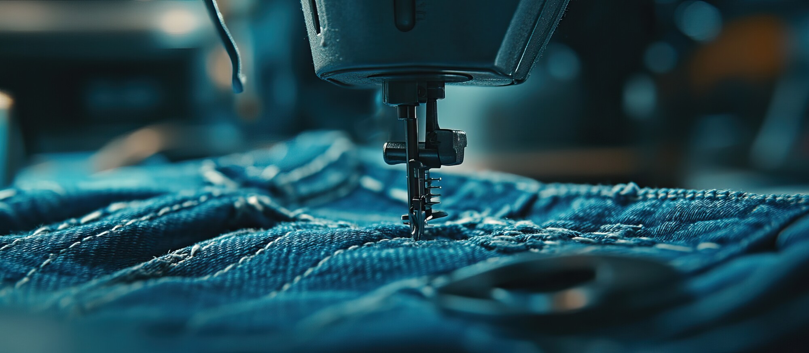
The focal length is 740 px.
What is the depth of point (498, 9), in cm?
19.4
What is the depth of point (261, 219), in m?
0.252
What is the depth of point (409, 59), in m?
0.194
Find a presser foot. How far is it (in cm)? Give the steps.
Position in the image: (421, 151)
Opposite edges: (416, 81), (423, 235)
Size in the image = sqrt((423 - 416)**2 + (235 - 81)**2) = 154 px
Physical size ~ 4.5 cm
Depth = focal length * physical size / size in the image = 740 * 4.5 / 154 = 21.6 cm
